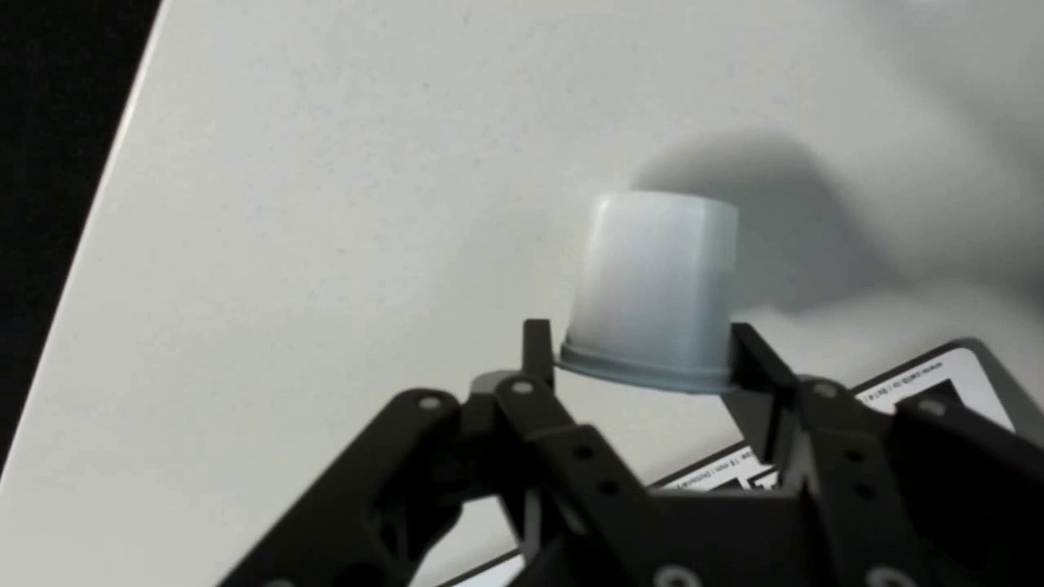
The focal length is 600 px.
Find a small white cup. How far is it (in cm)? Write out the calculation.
Position in the image: (647, 337)
Opposite edges: (641, 386), (665, 192)
Size in pixels = sqrt((665 - 641)^2 + (386 - 192)^2) = 195 px
Actual size ≈ 4.9 cm
Distance from the camera = focal length * actual size / size in pixels = 600 * 4.9 / 195 = 15.1 cm
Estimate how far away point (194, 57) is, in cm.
15.8
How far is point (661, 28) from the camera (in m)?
0.159
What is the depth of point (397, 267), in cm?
19.0
